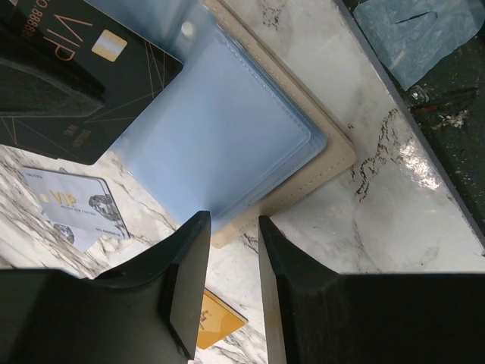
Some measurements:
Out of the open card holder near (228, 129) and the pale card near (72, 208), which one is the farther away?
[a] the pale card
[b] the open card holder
[a] the pale card

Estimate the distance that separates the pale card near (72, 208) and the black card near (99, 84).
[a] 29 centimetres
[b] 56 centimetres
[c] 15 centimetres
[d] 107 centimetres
[c] 15 centimetres

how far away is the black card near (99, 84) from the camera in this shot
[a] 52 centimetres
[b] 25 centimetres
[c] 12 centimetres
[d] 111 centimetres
[c] 12 centimetres

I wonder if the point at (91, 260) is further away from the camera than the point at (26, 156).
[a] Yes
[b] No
[a] Yes

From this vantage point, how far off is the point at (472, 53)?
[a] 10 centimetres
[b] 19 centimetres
[a] 10 centimetres

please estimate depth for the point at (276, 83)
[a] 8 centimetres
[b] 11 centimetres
[b] 11 centimetres

